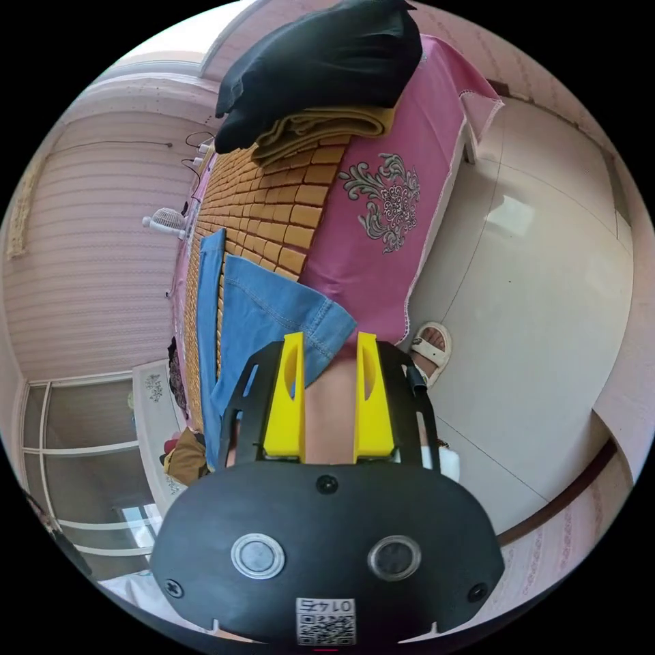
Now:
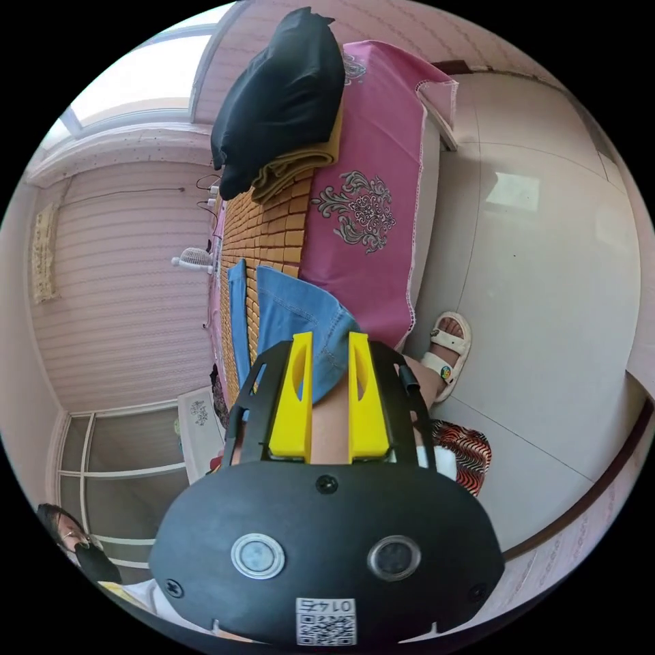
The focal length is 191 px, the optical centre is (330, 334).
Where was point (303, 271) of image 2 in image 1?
[310, 262]
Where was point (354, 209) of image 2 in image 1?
[385, 198]
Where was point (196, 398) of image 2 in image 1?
[151, 372]
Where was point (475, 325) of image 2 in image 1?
[458, 339]
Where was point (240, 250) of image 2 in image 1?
[221, 217]
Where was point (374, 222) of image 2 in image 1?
[399, 218]
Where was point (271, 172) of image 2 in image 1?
[289, 128]
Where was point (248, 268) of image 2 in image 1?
[227, 240]
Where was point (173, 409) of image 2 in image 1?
[128, 381]
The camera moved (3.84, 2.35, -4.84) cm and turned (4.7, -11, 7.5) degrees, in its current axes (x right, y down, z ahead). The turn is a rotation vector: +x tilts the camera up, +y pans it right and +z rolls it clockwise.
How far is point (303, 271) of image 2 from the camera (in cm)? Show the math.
Match in image 1: (310, 262)
Lens distortion: small
Without the rotation = (310, 262) rotated by (-4.7, 11, -7.5) degrees = (339, 280)
Parallax in x = 339 - 303 = 36 px
Pixels from centre = 339 - 330 = 9 px
Depth = (focal length × move right - pixels from centre × move ahead) / parallax = (191 × 3.84 - 9 × (-4.84)) / 36 = (733.44 - (-43.56)) / 36 = 777 / 36 = 21.6 cm
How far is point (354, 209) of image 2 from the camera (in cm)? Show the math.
Match in image 1: (385, 198)
Lens distortion: too large to triangulate
Estimated depth ≈ 20.9 cm
